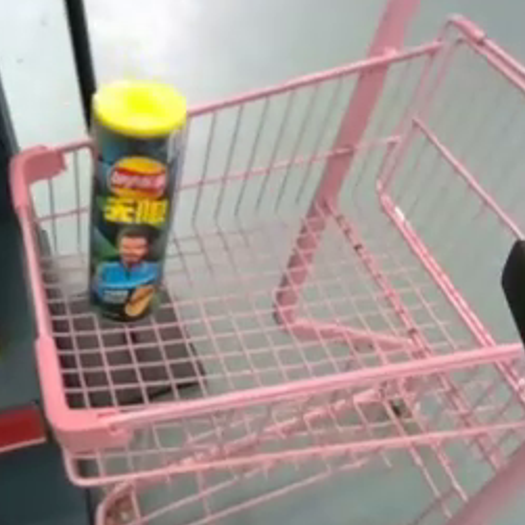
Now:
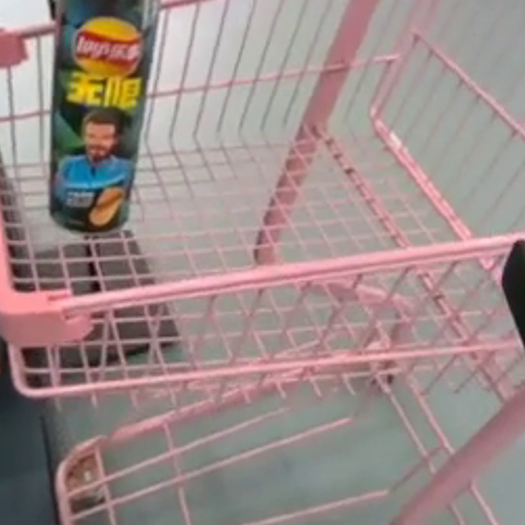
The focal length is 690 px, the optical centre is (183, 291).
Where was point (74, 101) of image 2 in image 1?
[110, 220]
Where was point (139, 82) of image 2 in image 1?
[165, 203]
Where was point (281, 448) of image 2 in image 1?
[304, 486]
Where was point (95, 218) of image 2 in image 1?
[129, 311]
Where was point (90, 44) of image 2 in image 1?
[123, 177]
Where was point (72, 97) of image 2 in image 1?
[108, 216]
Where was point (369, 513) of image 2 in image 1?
out of view
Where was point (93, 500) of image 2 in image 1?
out of view
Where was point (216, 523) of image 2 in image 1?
out of view
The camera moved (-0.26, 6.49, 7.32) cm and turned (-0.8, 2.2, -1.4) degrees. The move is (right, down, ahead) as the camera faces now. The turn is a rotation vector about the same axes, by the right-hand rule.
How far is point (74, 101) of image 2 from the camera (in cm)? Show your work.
In image 1: (110, 220)
Lens distortion: small
With the camera's turn undone = (110, 220) rotated by (0.8, -2.2, 1.4) degrees = (85, 208)
Parallax in y = 208 - 101 = 107 px
Pixels from centre = 208 - 291 = -83 px
Depth = (focal length · move down - pixels from centre · move ahead) / parallax = (690 · 6.49 - (-83) · 7.32) / 107 = (4478.1 - (-607.56)) / 107 = 5085.66 / 107 = 47.5 cm
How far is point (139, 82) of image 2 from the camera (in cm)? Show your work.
In image 1: (165, 203)
Lens distortion: small
With the camera's turn undone = (165, 203) rotated by (0.8, -2.2, 1.4) degrees = (141, 192)
Parallax in y = 192 - 82 = 110 px
Pixels from centre = 192 - 291 = -99 px
Depth = (focal length · move down - pixels from centre · move ahead) / parallax = (690 · 6.49 - (-99) · 7.32) / 110 = (4478.1 - (-724.68)) / 110 = 5202.78 / 110 = 47.3 cm
